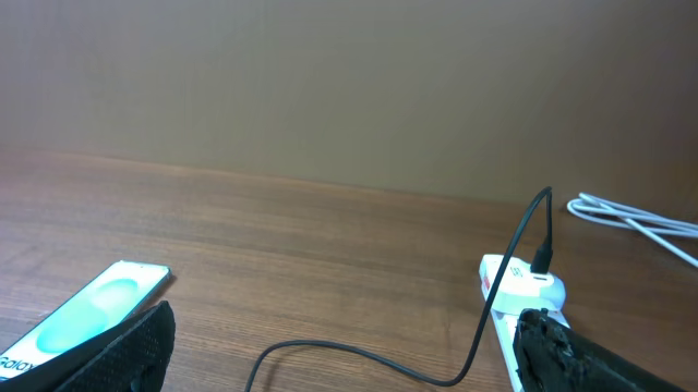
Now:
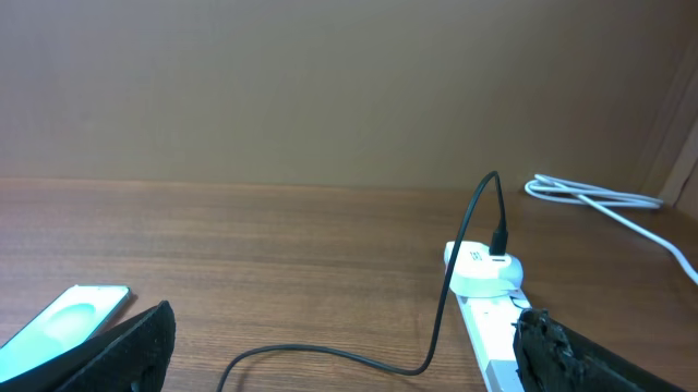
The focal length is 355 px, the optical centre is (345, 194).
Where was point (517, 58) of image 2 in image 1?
[572, 71]
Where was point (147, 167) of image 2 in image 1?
[190, 153]
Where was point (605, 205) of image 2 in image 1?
[655, 231]
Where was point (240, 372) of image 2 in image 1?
[271, 363]
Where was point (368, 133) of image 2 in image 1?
[408, 137]
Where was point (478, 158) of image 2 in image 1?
[520, 171]
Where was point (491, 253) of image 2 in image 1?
[532, 270]
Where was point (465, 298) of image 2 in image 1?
[501, 314]
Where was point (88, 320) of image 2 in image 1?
[131, 295]
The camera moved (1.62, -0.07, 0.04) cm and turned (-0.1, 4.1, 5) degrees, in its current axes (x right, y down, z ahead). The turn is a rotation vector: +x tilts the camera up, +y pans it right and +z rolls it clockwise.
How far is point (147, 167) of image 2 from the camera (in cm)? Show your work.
In image 1: (190, 153)
Lens distortion: small
With the camera's turn undone = (190, 153) rotated by (0.1, -4.1, -5) degrees = (156, 166)
Shift in x = 156 - 147 = 9 px, too small to triangulate
Estimated depth: about 63.8 cm
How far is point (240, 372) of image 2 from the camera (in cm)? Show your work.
In image 1: (271, 363)
Lens distortion: small
With the camera's turn undone = (271, 363) rotated by (0.1, -4.1, -5) degrees = (260, 372)
Shift in x = 260 - 240 = 20 px
Pixels from centre = 260 - 345 = -85 px
Depth = (focal length * move right - pixels from centre * move ahead) / shift = (355 * 1.62 - (-85) * 0.04) / 20 = (575.1 - (-3.4)) / 20 = 578.5 / 20 = 28.9 cm
